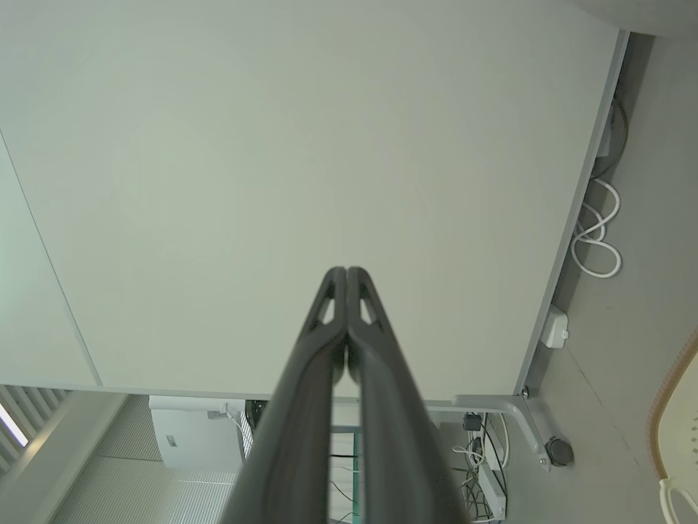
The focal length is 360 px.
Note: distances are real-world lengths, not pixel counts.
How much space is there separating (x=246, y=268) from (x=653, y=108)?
2.768 ft

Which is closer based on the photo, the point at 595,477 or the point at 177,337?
the point at 595,477

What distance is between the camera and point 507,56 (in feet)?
1.937

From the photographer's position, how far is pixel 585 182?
689 millimetres

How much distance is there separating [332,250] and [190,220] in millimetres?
307

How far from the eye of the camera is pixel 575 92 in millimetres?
614

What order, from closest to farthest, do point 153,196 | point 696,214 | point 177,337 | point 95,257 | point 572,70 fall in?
point 696,214
point 572,70
point 153,196
point 95,257
point 177,337

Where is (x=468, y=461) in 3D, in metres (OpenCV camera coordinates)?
(0.497, 0.827, 1.463)

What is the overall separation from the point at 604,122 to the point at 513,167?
0.579ft

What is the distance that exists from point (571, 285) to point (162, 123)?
955 mm

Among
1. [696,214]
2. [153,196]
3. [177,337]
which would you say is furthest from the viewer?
[177,337]

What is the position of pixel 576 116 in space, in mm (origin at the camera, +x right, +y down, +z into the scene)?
(417, -267, 632)

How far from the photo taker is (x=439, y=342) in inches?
35.32

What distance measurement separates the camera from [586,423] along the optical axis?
77.6 cm

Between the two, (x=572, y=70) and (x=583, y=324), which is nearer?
(x=572, y=70)

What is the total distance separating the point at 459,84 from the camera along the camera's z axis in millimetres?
614

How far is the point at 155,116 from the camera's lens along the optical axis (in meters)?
0.648

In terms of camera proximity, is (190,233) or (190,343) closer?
(190,233)

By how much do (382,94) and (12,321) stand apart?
3.555ft

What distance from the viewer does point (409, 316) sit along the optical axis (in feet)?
2.817

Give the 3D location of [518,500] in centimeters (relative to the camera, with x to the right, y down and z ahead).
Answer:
(53.1, 74.6, 108.8)

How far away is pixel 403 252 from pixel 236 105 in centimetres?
43.9

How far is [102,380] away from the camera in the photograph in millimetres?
994
